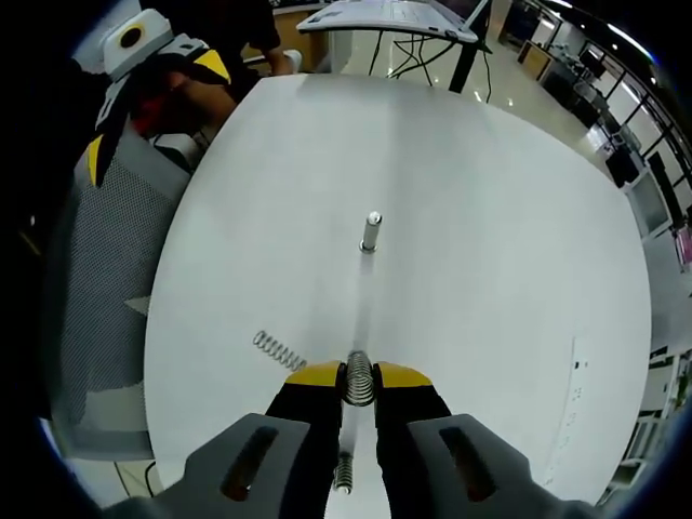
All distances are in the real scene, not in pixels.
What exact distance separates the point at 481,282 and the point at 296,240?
19.8 cm

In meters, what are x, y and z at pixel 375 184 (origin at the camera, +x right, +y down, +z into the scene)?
(0.022, -0.090, 0.247)

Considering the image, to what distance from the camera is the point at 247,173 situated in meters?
0.249

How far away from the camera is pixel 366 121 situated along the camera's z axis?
0.282 m

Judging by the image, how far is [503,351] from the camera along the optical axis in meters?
0.196

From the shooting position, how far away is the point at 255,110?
292 mm

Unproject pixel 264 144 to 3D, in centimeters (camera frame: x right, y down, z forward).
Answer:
(-12.5, -16.4, 26.5)

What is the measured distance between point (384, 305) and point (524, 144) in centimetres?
40.4

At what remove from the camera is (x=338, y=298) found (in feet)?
0.684

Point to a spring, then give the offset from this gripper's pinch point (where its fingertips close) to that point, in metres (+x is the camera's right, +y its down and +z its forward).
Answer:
(357, 381), offset (-0.003, -0.006, -0.026)

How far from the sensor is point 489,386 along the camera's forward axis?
185 mm

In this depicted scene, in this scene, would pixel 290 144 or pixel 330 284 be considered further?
pixel 290 144

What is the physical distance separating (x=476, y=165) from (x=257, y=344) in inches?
13.52

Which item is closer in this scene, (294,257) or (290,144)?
(294,257)

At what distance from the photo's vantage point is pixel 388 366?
4.21 inches

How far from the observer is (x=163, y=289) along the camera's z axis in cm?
20.2

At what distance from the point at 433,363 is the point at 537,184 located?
32.7 cm
